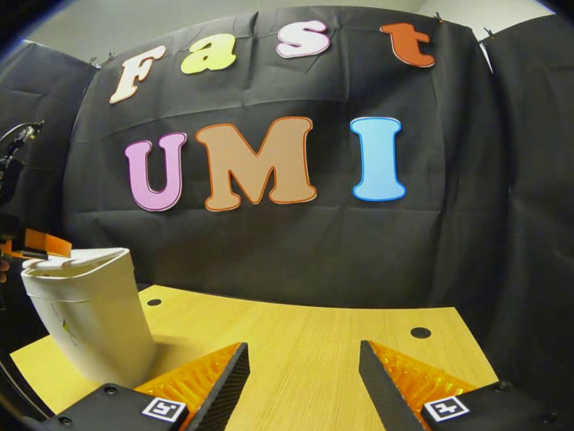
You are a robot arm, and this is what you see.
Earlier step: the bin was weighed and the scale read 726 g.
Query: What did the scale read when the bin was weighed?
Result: The scale read 726 g.
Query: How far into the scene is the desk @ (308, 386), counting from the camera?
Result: About 356 millimeters.
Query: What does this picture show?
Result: A gripper with orange fingers faces a light wooden table with a whitish bin on its left side, in front of a black backdrop with colorful letters spelling "Fast UMI".
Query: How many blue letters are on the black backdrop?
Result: Just one
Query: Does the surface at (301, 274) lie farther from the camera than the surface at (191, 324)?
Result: Yep.
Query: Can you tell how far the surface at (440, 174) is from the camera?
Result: About 646 millimeters.
